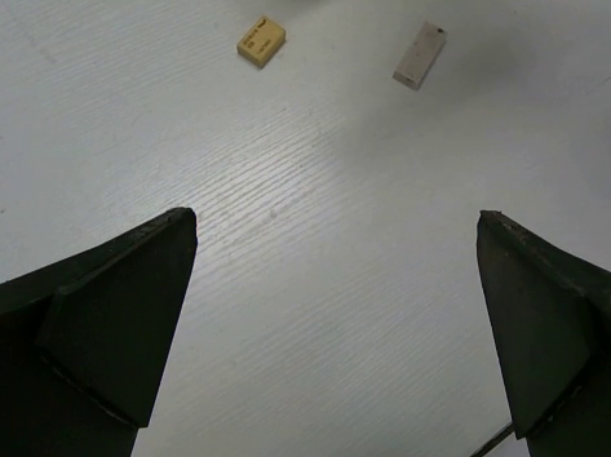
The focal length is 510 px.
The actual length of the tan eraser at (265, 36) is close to 3.6cm.
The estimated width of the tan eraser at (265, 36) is 2.4cm.
